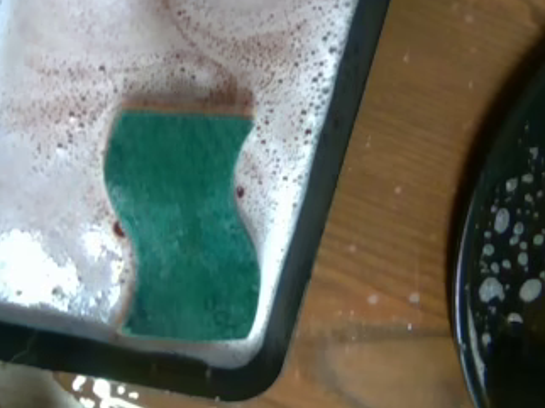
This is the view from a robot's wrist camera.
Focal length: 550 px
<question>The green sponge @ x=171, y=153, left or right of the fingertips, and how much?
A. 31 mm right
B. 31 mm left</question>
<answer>B</answer>
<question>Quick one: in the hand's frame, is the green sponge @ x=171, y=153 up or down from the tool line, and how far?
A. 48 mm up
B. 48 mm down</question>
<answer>B</answer>
